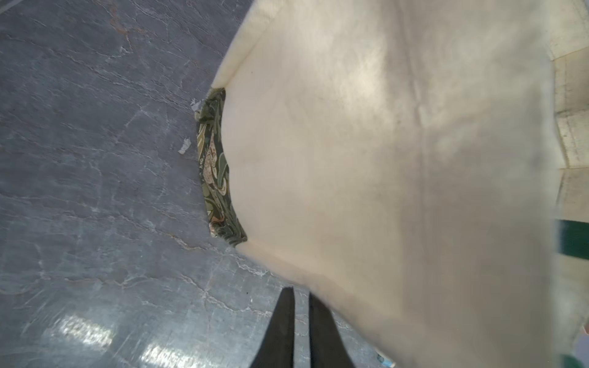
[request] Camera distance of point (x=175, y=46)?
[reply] It's 23.3 cm away.
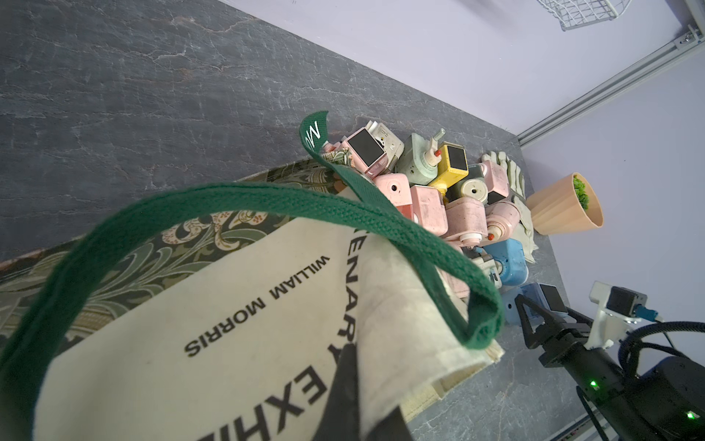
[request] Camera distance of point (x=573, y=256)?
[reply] It's 67.5 cm away.
